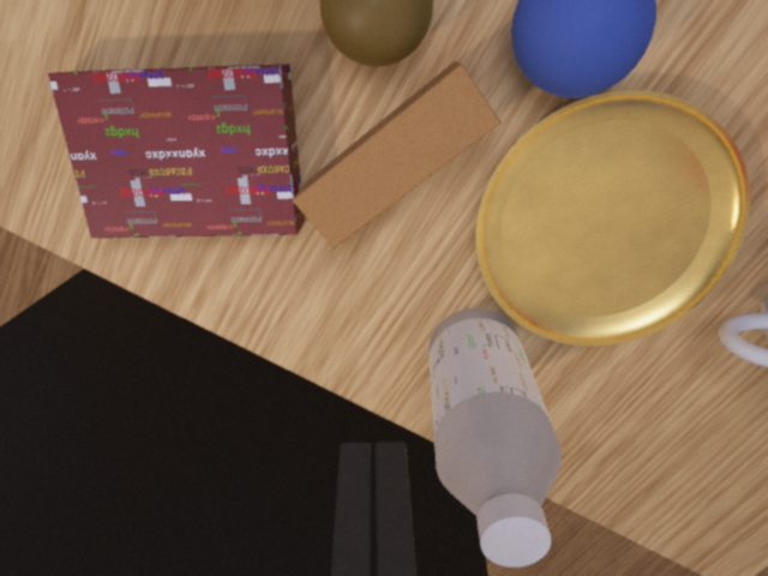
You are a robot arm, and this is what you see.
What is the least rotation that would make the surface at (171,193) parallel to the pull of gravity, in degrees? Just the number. 90
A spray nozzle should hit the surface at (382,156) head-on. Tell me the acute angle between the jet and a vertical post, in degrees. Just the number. 0
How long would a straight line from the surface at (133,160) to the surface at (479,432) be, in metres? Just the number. 0.242
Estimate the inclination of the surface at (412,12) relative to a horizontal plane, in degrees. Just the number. 41
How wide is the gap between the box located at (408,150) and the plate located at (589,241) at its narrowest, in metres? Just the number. 0.021
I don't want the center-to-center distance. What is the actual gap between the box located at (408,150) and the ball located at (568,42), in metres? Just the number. 0.023
